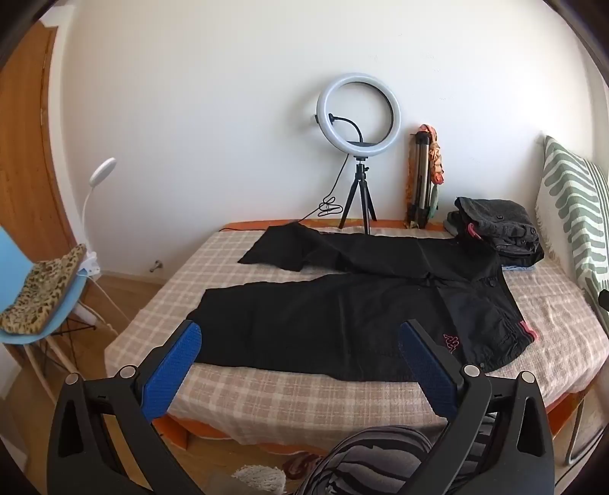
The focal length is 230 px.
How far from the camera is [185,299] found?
1.497 ft

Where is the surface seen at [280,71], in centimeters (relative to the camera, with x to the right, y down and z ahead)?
(-6.1, -55.3, 55.8)

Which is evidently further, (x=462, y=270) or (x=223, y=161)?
(x=223, y=161)

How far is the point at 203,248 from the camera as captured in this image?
26.18 inches

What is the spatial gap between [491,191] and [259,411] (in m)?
0.902

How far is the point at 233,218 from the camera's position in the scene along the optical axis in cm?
83.6

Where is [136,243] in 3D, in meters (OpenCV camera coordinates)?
(-0.872, -0.042, 1.023)

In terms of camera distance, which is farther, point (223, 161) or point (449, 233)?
point (223, 161)

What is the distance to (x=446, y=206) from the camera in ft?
2.174

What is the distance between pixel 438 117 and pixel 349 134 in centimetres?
29.6

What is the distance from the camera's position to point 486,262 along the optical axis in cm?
39.5

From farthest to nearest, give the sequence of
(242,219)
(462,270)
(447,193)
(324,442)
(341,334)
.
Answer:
(242,219) → (447,193) → (462,270) → (341,334) → (324,442)

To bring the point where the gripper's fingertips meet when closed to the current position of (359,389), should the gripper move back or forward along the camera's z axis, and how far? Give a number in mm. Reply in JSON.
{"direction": "forward", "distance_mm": 132}

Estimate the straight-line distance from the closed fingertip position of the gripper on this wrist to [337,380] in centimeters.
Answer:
21.0

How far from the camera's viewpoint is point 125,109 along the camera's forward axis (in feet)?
2.211

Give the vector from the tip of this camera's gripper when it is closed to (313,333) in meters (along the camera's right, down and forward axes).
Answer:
(0.019, 0.092, 0.217)

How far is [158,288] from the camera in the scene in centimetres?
108.0

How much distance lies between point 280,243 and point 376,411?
0.476 m

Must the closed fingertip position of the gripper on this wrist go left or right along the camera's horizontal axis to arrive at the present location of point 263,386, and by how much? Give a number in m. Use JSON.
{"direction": "left", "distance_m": 0.051}

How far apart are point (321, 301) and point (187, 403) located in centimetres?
28.3

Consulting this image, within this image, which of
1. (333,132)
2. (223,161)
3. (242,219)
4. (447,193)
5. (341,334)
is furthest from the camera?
(242,219)

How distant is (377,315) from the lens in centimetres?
36.2

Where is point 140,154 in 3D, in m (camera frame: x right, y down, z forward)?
(-0.691, -0.421, 0.771)

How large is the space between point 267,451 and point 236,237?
58.1 cm

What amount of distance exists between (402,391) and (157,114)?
109.8cm

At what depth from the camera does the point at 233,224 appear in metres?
0.826
